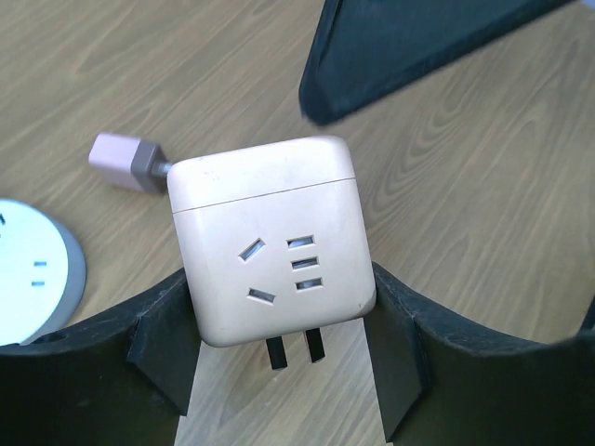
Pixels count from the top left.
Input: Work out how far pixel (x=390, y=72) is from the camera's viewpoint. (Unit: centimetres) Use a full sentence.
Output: In this image, the depth of pixel (x=390, y=72) is roughly 8.9 cm.
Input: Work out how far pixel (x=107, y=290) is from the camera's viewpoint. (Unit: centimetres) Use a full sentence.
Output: In this image, the depth of pixel (x=107, y=290) is roughly 26.0 cm.
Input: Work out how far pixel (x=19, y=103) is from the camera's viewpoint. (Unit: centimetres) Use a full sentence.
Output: In this image, the depth of pixel (x=19, y=103) is roughly 30.0 cm.
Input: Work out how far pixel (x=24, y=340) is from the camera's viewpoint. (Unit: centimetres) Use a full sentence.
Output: In this image, the depth of pixel (x=24, y=340) is roughly 21.9 cm.
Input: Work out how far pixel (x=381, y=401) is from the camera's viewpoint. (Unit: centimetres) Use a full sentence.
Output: In this image, the depth of pixel (x=381, y=401) is roughly 11.7 cm.
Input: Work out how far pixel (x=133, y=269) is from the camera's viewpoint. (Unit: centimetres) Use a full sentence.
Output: In this image, the depth of pixel (x=133, y=269) is roughly 26.6 cm.
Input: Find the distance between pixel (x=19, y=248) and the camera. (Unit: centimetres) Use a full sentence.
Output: The distance from the camera to pixel (x=19, y=248) is 23.2 cm.
